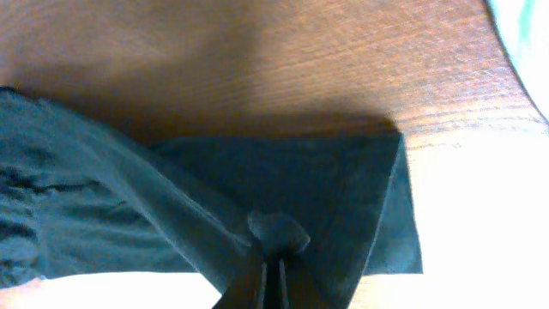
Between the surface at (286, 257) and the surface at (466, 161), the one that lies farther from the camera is the surface at (466, 161).
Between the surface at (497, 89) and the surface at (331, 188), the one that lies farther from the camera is the surface at (331, 188).
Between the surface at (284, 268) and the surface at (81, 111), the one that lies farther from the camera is the surface at (81, 111).
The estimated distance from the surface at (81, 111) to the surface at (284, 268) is 28.4 cm.
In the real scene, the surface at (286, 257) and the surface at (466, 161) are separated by 14.3 cm, point to point.
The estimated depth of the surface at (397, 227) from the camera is 18.9 cm.
